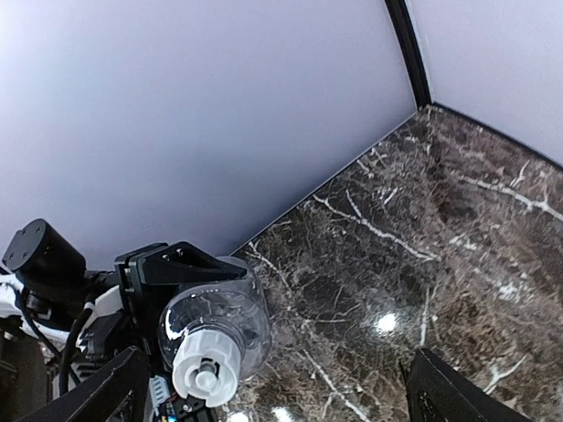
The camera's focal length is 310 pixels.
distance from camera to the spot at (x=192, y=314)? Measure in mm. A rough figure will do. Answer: Depth: 175 millimetres.
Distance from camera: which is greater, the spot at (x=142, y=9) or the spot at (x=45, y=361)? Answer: Looks like the spot at (x=45, y=361).
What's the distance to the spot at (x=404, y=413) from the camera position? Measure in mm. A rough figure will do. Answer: It's about 316 millimetres away.
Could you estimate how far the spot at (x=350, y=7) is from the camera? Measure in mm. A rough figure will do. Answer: It's roughly 504 millimetres from the lens.
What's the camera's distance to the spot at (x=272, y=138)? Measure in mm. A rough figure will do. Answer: It's about 589 millimetres away.
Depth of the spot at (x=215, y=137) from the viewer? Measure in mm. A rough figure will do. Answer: It's 538 millimetres away.
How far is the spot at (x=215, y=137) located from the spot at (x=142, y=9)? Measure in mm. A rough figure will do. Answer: ~257 millimetres
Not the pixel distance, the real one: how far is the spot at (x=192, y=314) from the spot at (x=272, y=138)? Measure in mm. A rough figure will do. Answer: ~461 millimetres
